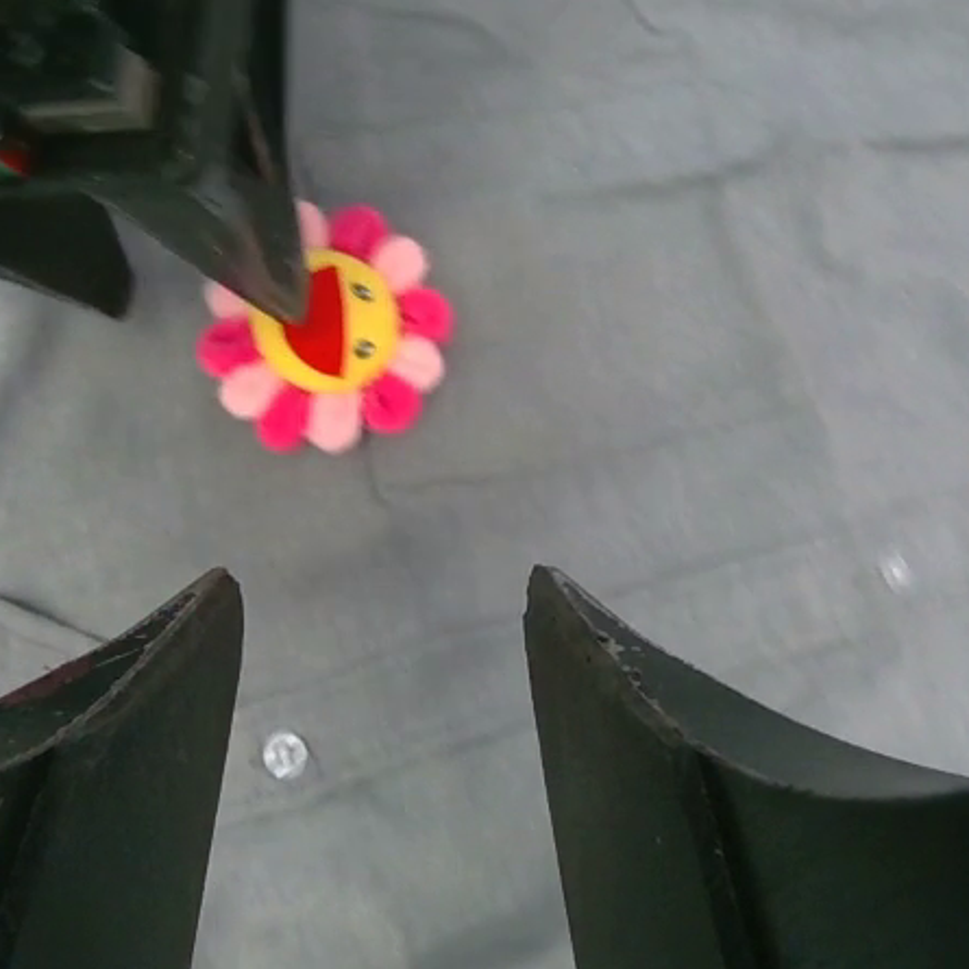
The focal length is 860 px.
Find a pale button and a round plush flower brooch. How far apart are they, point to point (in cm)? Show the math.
Pale button: at (286, 752), depth ≈ 22.9 cm
Round plush flower brooch: at (349, 371), depth ≈ 22.9 cm
Difference in the image plane ≈ 10.4 cm
Depth difference = 22.9 - 22.9 = 0.0 cm
Distance = sqrt(difference in the image plane^2 + depth difference^2) = sqrt(10.4^2 + 0.0^2) = 10.4 cm
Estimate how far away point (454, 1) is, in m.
0.254
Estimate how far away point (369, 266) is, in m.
0.235
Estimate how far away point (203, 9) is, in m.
0.129
